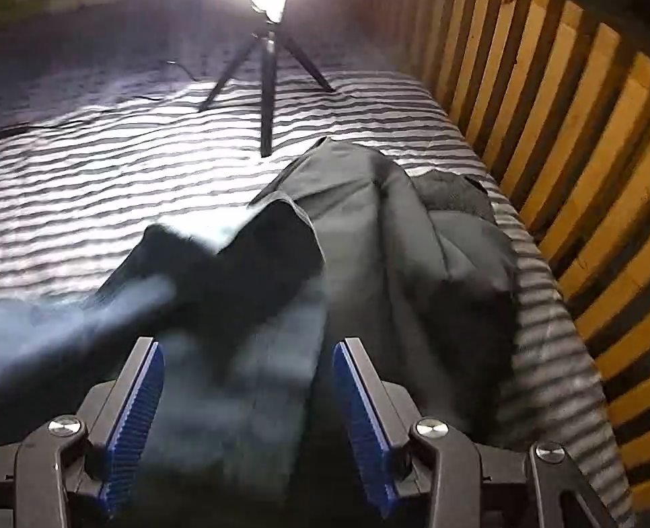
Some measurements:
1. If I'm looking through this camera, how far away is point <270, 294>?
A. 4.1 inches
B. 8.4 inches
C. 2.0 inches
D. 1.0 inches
B
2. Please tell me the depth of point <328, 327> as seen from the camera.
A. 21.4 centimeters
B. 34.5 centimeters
A
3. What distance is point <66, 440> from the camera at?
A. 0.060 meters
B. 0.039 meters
A
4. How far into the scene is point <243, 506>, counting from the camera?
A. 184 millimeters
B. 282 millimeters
A
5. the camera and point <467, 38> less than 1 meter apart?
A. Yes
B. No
A
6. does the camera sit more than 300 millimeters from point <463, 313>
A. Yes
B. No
B
